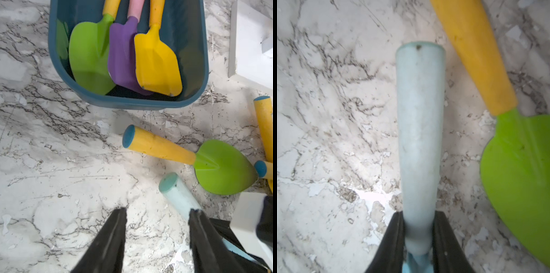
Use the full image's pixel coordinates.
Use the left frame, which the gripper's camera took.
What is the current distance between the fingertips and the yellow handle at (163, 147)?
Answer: About 11.9 cm from the yellow handle at (163, 147).
